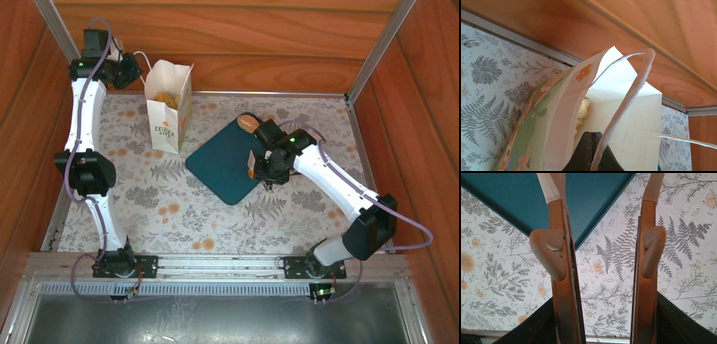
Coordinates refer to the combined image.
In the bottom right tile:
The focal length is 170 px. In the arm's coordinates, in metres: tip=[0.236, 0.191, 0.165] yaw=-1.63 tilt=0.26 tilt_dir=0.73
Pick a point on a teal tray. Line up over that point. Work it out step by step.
Teal tray: at (505, 179)
Going straight down, the gripper lands at: (625, 233)
Gap right in the image: about -0.170 m
Gap up in the image: about 0.078 m
Image right, in the arm's axes = (cos(yaw), sin(yaw)) = (cos(-1.63), sin(-1.63)) = (-0.059, -0.998)
Image up, in the arm's axes = (-sin(yaw), cos(yaw)) = (0.998, -0.059)
Move = gap right * image right + gap up * image up = -0.170 * (-0.059, -0.998) + 0.078 * (0.998, -0.059) = (0.088, 0.165) m
Goal = tip + move = (0.236, 0.191) + (0.088, 0.165) = (0.324, 0.356) m
Distance to move = sqrt(0.088^2 + 0.165^2) = 0.187 m
Lined up already (within 0.02 m)? 0.187 >= 0.02, so no
